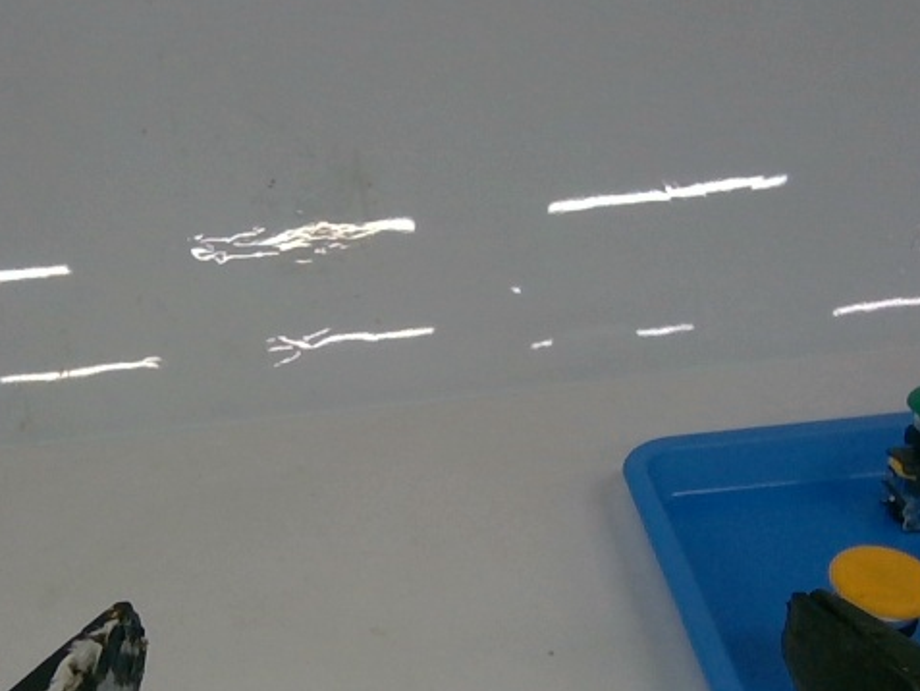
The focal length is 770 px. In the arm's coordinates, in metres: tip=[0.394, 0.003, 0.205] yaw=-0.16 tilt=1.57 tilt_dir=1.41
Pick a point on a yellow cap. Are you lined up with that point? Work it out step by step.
Yellow cap: at (886, 580)
Where the gripper would land if lowered vertically: below the image
Offset right in the image ≈ 0.166 m
Offset up in the image ≈ 0.160 m
Image right, in the arm's axes = (cos(yaw), sin(yaw)) = (cos(-0.16), sin(-0.16)) = (0.987, -0.159)
Image up, in the arm's axes = (-sin(yaw), cos(yaw)) = (0.159, 0.987)
Move = offset right · image right + offset up · image up = 0.166 · (0.987, -0.159) + 0.160 · (0.159, 0.987) = (0.189, 0.132) m
Target = tip + move = (0.394, 0.003) + (0.189, 0.132) = (0.583, 0.135) m
Length of the move = √(0.189² + 0.132²) = 0.231 m
Lined up (within 0.02 m)? 0.231 ≥ 0.02, so no
